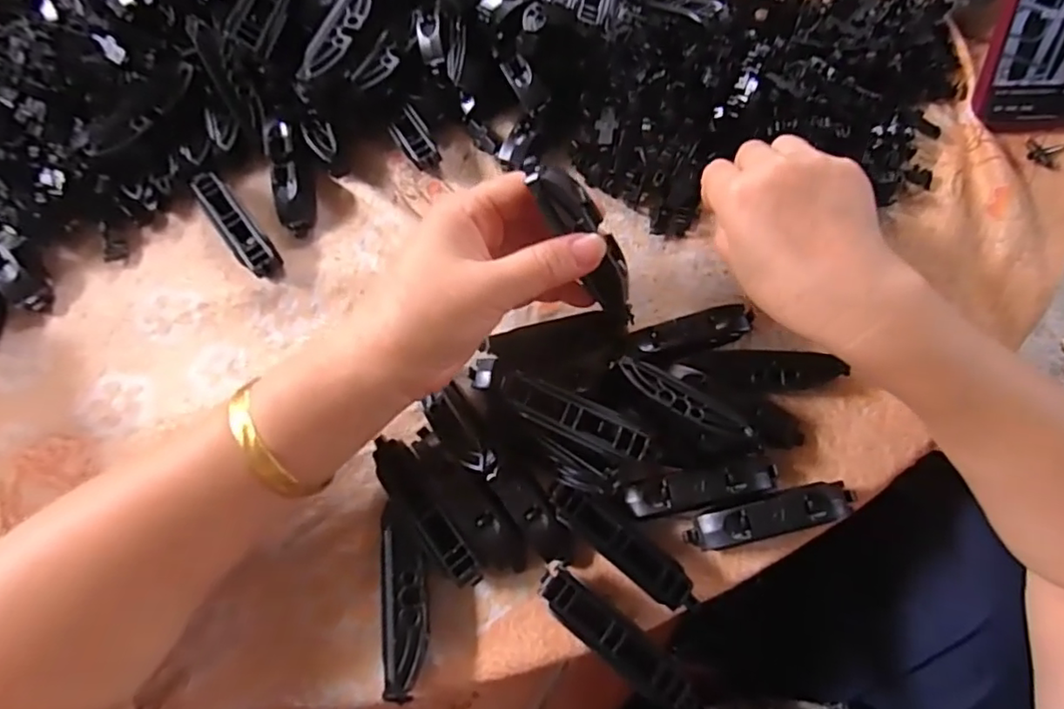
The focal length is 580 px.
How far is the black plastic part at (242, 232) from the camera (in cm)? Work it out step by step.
Opposite edges: (195, 177), (276, 278)
Actual size: about 7.3 cm
Size in pixels = sqrt((276 - 195)^2 + (278 - 177)^2) = 129 px
Depth = focal length * actual size / size in pixels = 580 * 7.3 / 129 = 32.8 cm
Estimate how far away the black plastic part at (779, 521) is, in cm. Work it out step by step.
Opposite edges: (683, 537), (853, 496)
Actual size: about 8.4 cm
Size in pixels = sqrt((853 - 683)^2 + (537 - 496)^2) = 175 px
Depth = focal length * actual size / size in pixels = 580 * 8.4 / 175 = 27.8 cm
